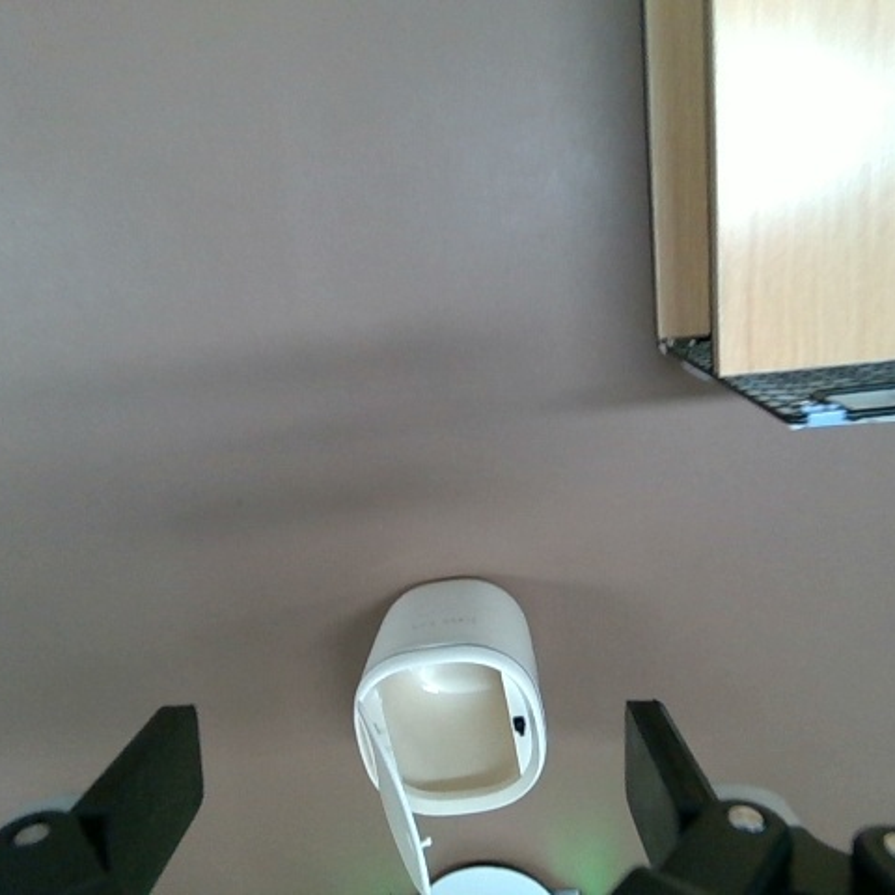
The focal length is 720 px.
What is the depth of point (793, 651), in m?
0.63
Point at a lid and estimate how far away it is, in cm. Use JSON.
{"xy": [401, 819], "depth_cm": 52.4}
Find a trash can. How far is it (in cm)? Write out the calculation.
Location: (416, 756)
Endpoints: (361, 749), (543, 719)
Size in pixels = √((543 − 361)² + (749 − 719)²) = 184 px
Actual size ≈ 13.1 cm
Depth = focal length × actual size ÷ size in pixels = 720 × 13.1 ÷ 184 = 51.3 cm
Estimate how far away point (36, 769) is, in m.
0.69
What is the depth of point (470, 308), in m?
0.56
